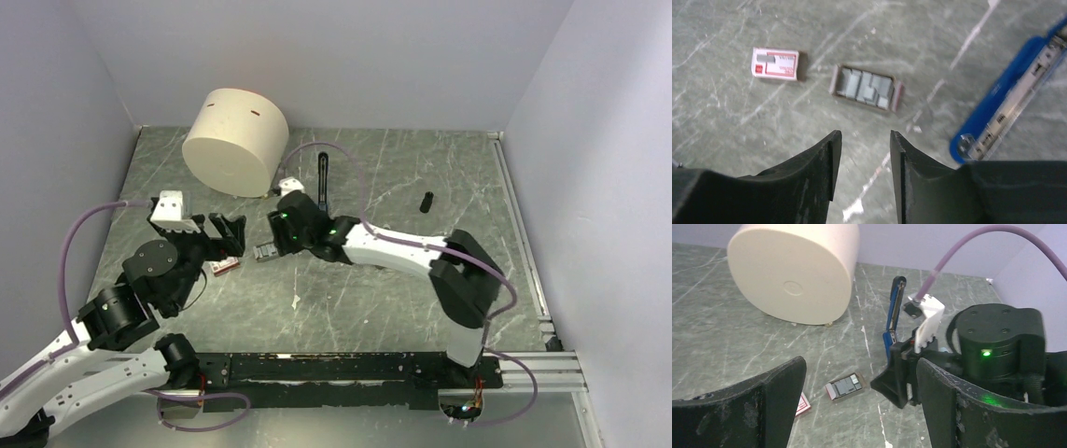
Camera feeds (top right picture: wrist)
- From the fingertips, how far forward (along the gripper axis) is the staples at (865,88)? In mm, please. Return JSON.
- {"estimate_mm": 93}
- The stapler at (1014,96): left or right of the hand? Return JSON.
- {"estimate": "right"}
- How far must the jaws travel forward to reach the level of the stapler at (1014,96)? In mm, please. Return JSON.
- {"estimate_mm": 53}
